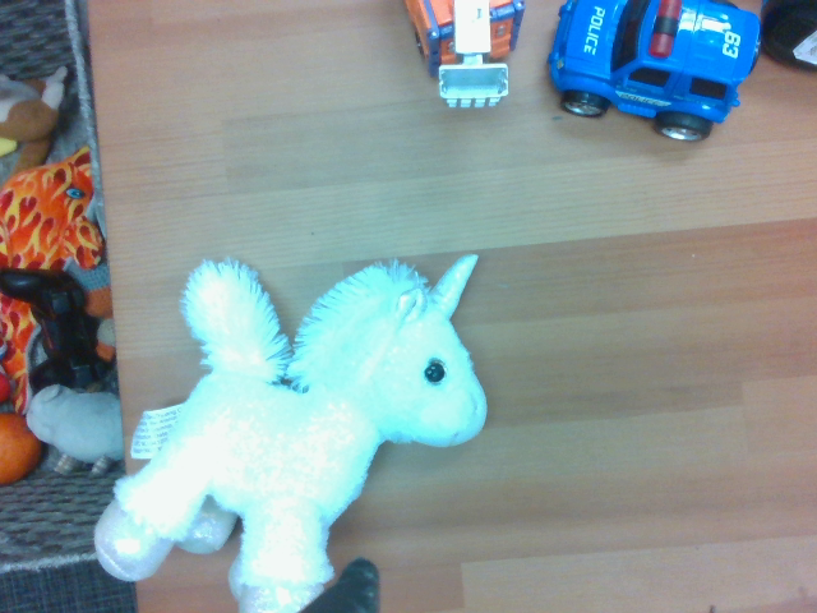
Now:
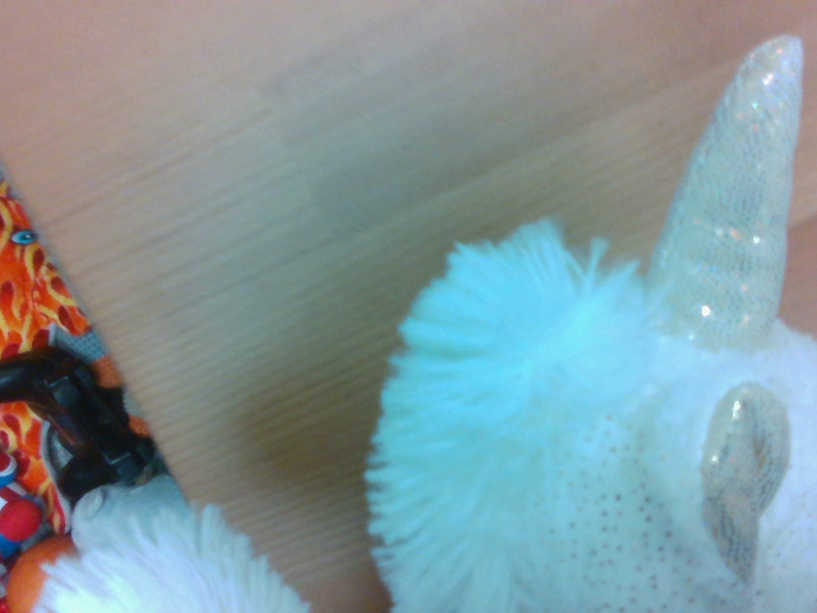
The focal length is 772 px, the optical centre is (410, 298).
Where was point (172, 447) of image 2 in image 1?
[119, 259]
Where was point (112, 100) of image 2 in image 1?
[146, 106]
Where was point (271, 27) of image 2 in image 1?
[219, 97]
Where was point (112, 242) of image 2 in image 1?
[126, 162]
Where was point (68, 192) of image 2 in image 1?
[115, 136]
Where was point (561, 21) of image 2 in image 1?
[335, 130]
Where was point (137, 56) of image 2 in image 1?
[162, 92]
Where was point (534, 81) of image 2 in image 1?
[318, 150]
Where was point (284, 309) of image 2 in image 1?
[187, 213]
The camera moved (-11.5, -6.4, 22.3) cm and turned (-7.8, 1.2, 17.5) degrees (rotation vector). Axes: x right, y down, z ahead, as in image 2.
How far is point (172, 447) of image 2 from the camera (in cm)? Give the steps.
In image 1: (119, 259)
Lens distortion: small
Corrected for the turn = (119, 259) rotated by (7.8, -1.2, -17.5) degrees = (84, 247)
Disparity in y = 247 - 447 = -200 px
Pixels from centre = 247 - 298 = -51 px
Depth = (focal length * move down - pixels from centre * move ahead) / disparity = (772 * (-6.4) - (-51) * 22.3) / (-200) = (-4940.8 - (-1137.3)) / (-200) = -3803.5 / (-200) = 19.0 cm
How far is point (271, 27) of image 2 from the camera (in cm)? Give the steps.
In image 1: (219, 97)
Lens distortion: small
Corrected for the turn = (219, 97) rotated by (7.8, -1.2, -17.5) degrees = (123, 54)
Disparity in x = 123 - 271 = -148 px
Pixels from centre = 123 - 410 = -287 px
Depth = (focal length * move right - pixels from centre * move ahead) / disparity = (772 * (-11.5) - (-287) * 22.3) / (-148) = (-8878 - (-6400.1)) / (-148) = -2477.9 / (-148) = 16.7 cm
